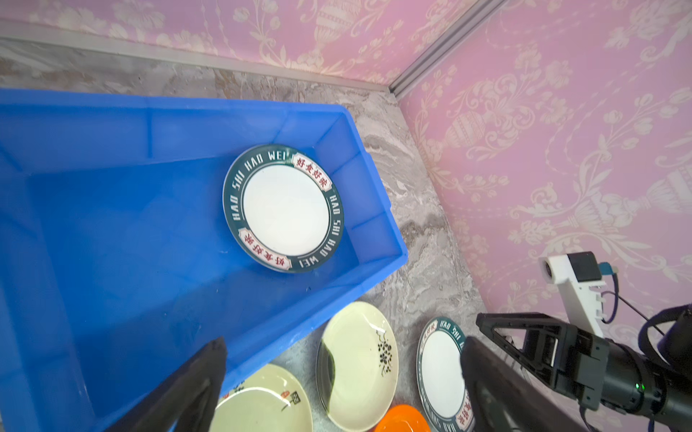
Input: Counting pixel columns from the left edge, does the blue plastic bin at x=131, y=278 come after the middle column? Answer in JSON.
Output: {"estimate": "no"}
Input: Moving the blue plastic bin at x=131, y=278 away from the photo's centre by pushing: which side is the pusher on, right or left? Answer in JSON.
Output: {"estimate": "right"}
